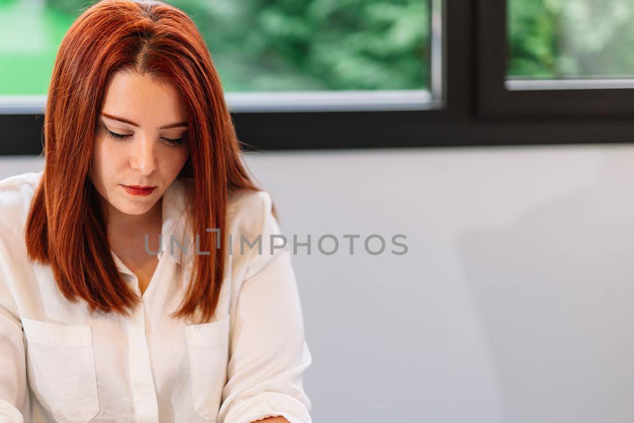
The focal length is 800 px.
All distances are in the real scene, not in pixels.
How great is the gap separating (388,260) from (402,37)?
604 millimetres

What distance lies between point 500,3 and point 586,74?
355mm

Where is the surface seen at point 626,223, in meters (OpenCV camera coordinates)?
(0.78, 0.03, 2.07)

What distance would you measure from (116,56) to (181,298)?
39 centimetres

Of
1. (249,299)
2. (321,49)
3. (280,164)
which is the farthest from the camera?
(321,49)

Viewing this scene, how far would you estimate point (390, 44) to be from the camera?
2141 mm

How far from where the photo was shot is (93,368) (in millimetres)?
1202

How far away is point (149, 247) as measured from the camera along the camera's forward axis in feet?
4.28

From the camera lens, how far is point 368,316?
76.4 inches

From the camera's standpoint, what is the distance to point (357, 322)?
1.93m

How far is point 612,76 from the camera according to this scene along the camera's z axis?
6.93 ft

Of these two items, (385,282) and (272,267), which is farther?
(385,282)

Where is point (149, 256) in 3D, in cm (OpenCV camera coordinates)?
(-28, 7, 130)

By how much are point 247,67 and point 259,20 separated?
151 millimetres

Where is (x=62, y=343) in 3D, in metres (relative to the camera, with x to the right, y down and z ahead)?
(-0.39, 0.20, 1.19)

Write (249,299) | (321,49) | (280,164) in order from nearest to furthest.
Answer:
(249,299) < (280,164) < (321,49)

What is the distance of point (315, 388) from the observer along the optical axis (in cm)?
192

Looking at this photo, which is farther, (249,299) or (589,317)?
(589,317)

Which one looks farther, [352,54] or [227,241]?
[352,54]

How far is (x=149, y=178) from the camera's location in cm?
115

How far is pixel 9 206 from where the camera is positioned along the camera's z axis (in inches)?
47.9

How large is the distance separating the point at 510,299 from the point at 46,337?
122 cm

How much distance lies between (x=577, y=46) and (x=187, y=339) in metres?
1.41
